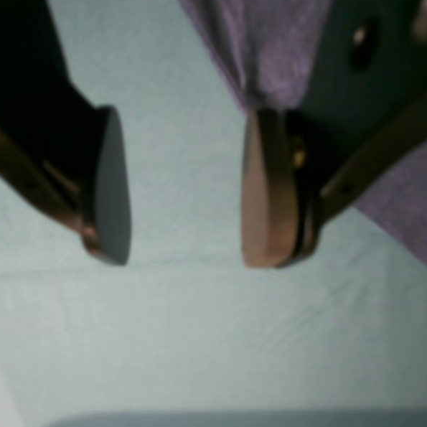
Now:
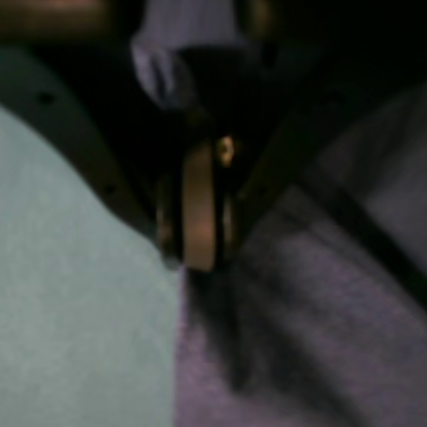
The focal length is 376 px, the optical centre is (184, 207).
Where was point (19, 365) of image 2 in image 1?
[224, 160]
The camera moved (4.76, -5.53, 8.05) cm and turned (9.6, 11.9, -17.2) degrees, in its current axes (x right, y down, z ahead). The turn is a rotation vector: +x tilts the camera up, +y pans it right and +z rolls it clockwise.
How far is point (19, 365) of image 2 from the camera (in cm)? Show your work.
In image 1: (224, 160)
Lens distortion: small
Corrected for the turn = (224, 160) rotated by (-9.6, -11.9, 17.2) degrees = (149, 225)
Parallax in y = 225 − 365 = -140 px
Pixels from centre = 225 − 207 = 18 px
Depth = (focal length × move down − pixels from centre × move ahead) ÷ parallax = (376 × (-5.53) − 18 × 8.05) ÷ (-140) = (-2079.28 − 144.9) ÷ (-140) = -2224.18 ÷ (-140) = 15.9 cm
